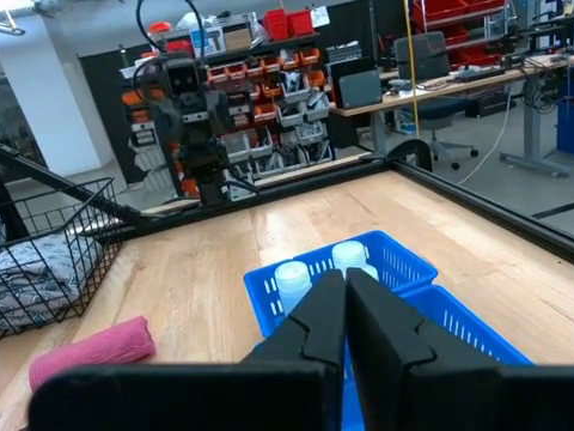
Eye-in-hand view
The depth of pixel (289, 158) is 7.9 ft.
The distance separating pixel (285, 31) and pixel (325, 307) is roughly 7.5 ft.
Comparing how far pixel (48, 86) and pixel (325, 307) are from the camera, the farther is pixel (48, 86).
